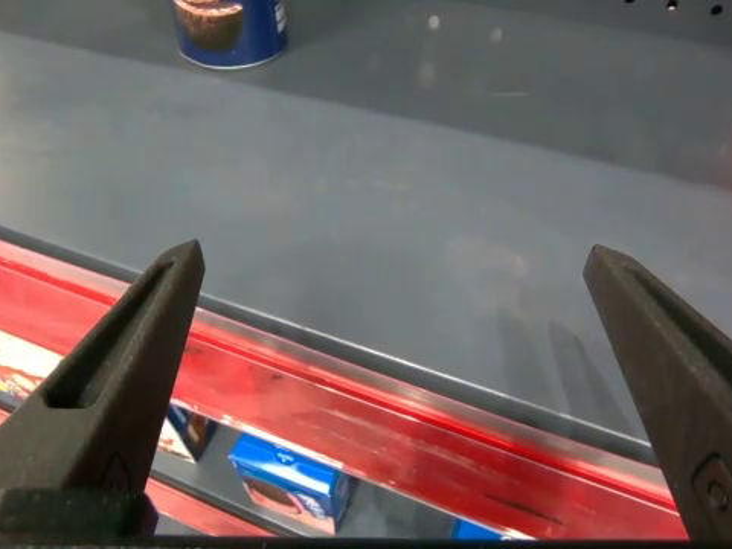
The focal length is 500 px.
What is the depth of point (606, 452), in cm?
14.0
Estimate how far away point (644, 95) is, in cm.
25.5
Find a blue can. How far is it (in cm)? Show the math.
Pixel: (231, 31)
Opposite edges: (177, 34), (285, 34)
Size in pixels = 285 − 177 = 108 px
Real size ≈ 5.7 cm
Depth = focal length × real size ÷ size in pixels = 500 × 5.7 ÷ 108 = 26.4 cm
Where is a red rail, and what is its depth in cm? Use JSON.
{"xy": [502, 473], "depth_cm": 15.4}
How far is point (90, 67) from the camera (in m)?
0.268
